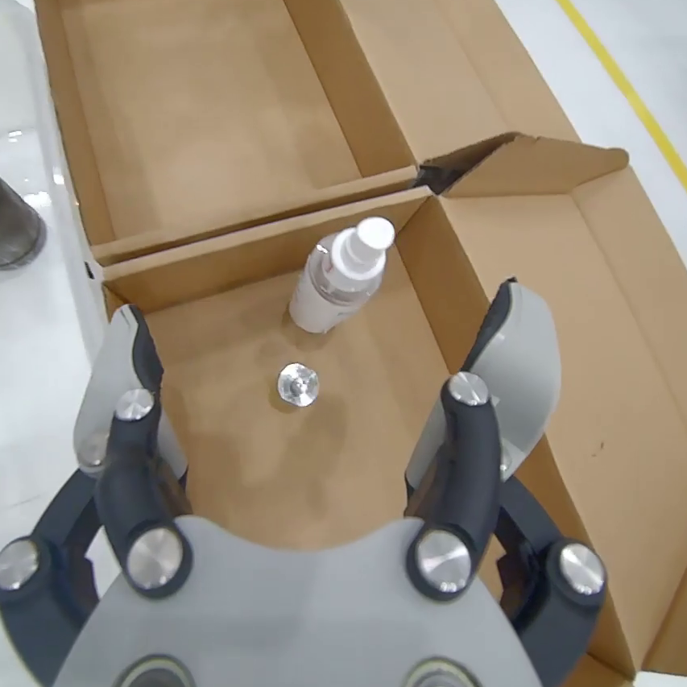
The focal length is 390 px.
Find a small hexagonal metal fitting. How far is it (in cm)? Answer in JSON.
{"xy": [298, 384], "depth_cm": 26.8}
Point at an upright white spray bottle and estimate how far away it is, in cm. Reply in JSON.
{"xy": [336, 278], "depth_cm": 18.7}
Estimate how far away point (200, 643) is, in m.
0.05
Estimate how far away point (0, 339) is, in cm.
25.3
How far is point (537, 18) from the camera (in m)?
1.42
